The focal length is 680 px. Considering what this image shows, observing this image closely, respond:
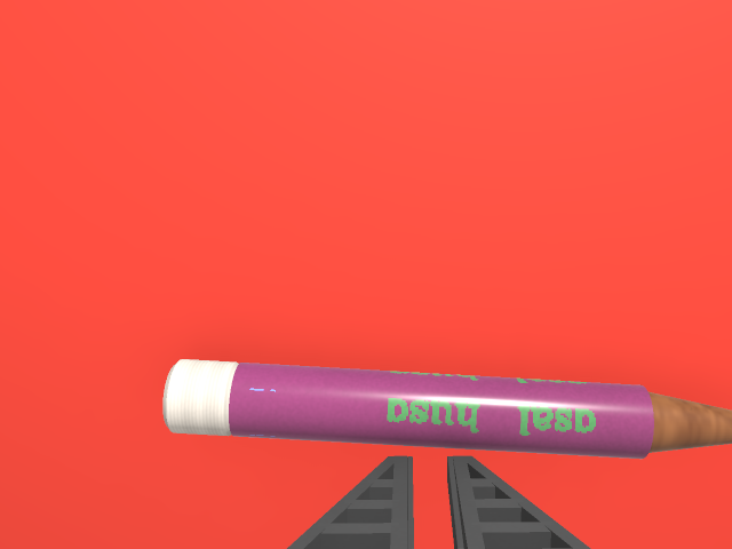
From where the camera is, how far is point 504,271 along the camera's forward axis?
138 mm

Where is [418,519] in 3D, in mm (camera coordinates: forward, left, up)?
(153, -12, -55)

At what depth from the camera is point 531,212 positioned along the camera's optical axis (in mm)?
134

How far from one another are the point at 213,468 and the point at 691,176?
118 millimetres

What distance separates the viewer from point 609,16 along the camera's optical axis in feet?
0.41

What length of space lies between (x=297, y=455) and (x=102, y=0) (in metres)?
0.10

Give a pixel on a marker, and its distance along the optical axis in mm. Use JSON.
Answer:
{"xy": [447, 411], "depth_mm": 131}

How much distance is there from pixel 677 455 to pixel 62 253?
0.14 meters

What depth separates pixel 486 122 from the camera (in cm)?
13.0

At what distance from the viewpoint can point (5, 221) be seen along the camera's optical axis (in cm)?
14.2

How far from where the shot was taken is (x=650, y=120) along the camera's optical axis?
0.13 m

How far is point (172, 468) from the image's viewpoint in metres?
0.15

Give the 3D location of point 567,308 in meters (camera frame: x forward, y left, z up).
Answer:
(0.139, -0.042, -0.007)

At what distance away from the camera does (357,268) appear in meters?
0.14

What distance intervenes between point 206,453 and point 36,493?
40mm
